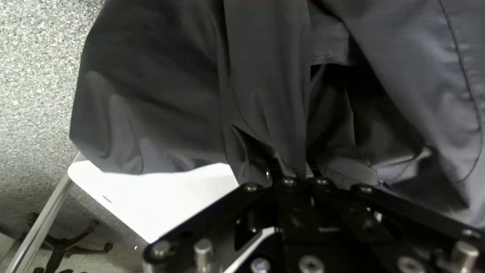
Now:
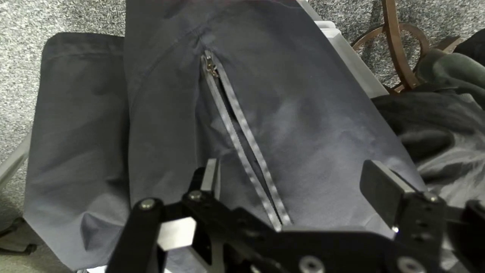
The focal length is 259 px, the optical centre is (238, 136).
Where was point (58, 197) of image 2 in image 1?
[78, 140]
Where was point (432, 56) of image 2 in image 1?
out of view
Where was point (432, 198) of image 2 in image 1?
on the gripper
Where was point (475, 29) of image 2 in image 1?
out of view
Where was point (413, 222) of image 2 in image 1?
on the gripper
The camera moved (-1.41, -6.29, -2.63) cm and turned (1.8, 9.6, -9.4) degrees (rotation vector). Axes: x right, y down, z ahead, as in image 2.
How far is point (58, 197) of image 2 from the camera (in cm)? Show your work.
In image 1: (78, 140)
Lens distortion: small
Without the rotation = (78, 140) rotated by (-1.8, -9.6, 9.4) degrees = (12, 116)
Shift in y = 116 - 197 = -81 px
Pixels from centre = 116 - 136 = -20 px
Depth = (focal length × move down - pixels from centre × move ahead) / shift = (259 × (-6.29) - (-20) × (-2.63)) / (-81) = (-1629.11 - 52.6) / (-81) = -1681.71 / (-81) = 20.8 cm
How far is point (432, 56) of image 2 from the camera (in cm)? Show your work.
In image 1: out of view, so can't triangulate
Depth ≈ 52.5 cm
